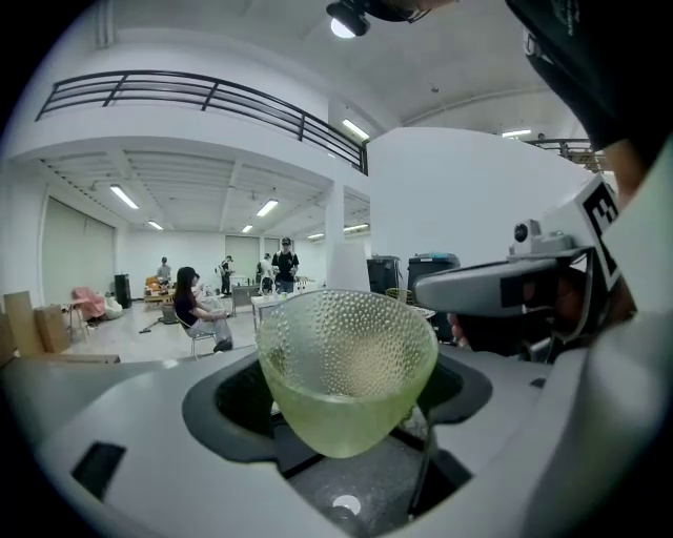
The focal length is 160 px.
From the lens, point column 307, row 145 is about two hundred two centimetres away.
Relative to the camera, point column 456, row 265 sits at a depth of one hundred forty-nine centimetres.
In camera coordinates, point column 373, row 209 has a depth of three hundred seven centimetres.
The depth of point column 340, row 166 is two hundred forty-seven centimetres.
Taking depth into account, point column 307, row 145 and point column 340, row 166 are sixty-eight centimetres apart.
